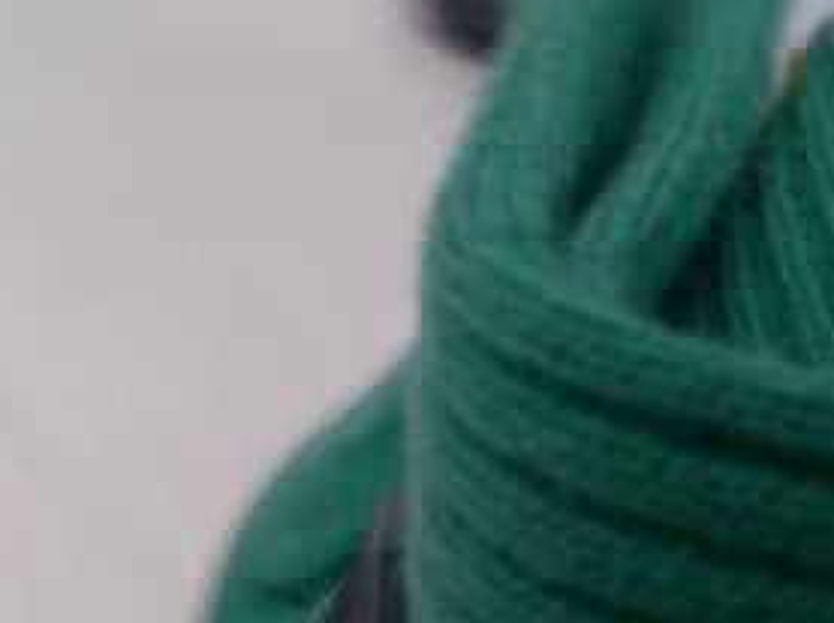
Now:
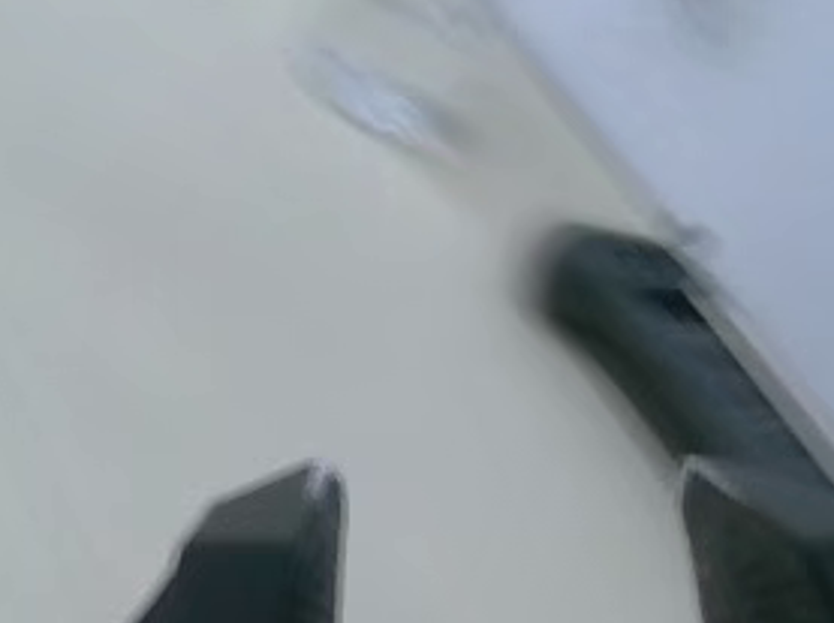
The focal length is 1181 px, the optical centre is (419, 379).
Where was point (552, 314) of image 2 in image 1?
[457, 34]
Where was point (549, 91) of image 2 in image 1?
out of view
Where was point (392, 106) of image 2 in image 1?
out of view
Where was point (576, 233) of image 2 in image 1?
out of view
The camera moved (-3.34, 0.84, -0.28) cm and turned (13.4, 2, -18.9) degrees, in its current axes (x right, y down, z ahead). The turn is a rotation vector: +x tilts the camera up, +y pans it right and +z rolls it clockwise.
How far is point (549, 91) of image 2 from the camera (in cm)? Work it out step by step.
Match in image 1: out of view, so can't triangulate
Depth by eye: about 60.9 cm
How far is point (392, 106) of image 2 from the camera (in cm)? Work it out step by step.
Match in image 1: out of view, so can't triangulate
Depth by eye: about 52.3 cm
